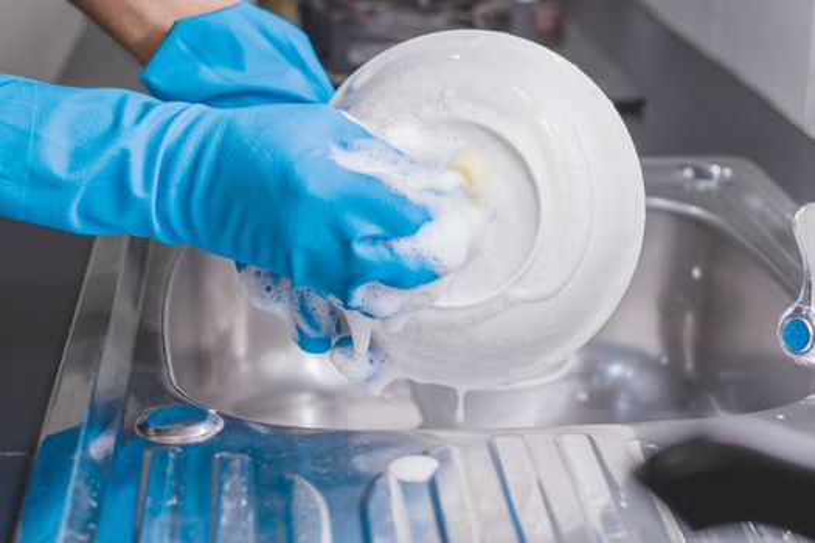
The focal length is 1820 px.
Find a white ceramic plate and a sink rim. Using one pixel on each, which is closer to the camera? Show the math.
White ceramic plate: pixel (534, 211), depth ≈ 101.9 cm
Sink rim: pixel (654, 200), depth ≈ 139.8 cm
Comparison: 101.9 < 139.8
Closer to the camera: white ceramic plate
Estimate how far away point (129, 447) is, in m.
1.075
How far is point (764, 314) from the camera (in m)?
1.301
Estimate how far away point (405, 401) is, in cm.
138.2
